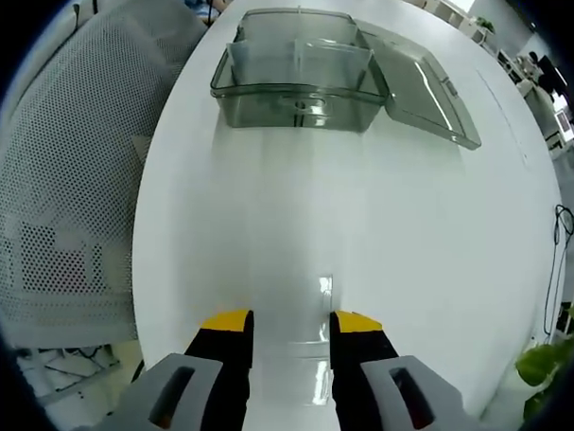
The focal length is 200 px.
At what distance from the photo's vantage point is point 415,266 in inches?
4.77

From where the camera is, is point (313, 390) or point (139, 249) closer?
point (313, 390)

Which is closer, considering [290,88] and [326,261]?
[290,88]

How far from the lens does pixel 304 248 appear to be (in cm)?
12.5

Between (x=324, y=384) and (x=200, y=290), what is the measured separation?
111mm

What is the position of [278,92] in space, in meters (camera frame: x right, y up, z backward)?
(-0.005, 0.071, -0.100)

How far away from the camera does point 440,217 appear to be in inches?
5.07

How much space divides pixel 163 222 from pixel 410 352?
0.216m

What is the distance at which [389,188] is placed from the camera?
134 millimetres

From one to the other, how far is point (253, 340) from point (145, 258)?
0.101m

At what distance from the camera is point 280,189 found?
0.133 metres

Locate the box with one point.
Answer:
(296, 81)

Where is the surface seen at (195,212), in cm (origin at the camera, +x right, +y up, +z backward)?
(-6.4, 0.2, -13.0)

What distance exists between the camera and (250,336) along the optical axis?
0.277 feet

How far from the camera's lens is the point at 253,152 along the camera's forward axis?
13.9 cm

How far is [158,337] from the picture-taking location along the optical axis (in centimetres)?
11.0

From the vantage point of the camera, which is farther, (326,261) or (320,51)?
(320,51)

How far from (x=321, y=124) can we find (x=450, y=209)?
0.130m
